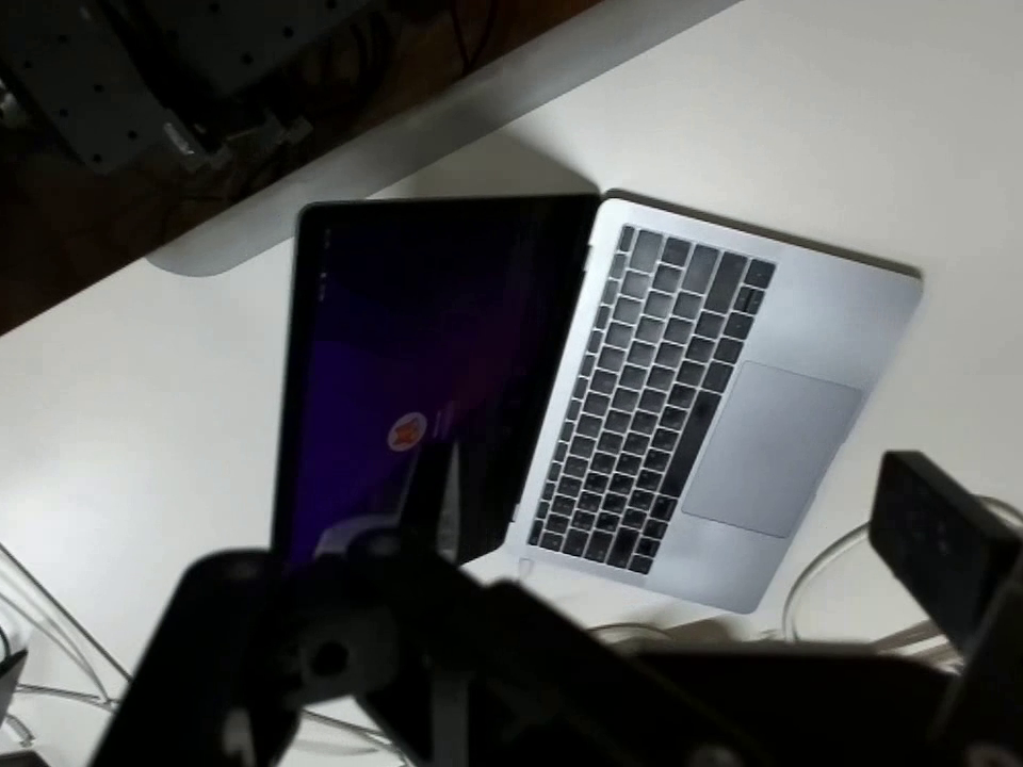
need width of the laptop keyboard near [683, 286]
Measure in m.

0.10

